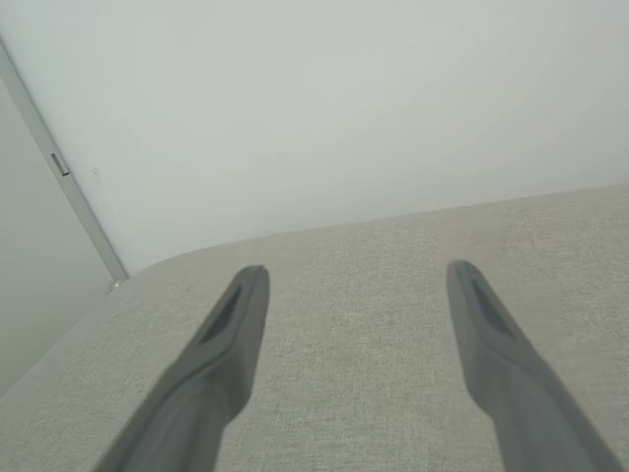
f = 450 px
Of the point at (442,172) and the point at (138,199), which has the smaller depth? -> the point at (442,172)
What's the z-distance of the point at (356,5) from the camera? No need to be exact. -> 0.56 m
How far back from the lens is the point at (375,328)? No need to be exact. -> 0.32 m
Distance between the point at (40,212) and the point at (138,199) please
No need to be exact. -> 0.13 m
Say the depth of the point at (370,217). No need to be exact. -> 0.70 m
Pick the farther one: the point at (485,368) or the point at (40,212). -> the point at (40,212)
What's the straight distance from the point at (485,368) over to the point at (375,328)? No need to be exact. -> 0.24 m
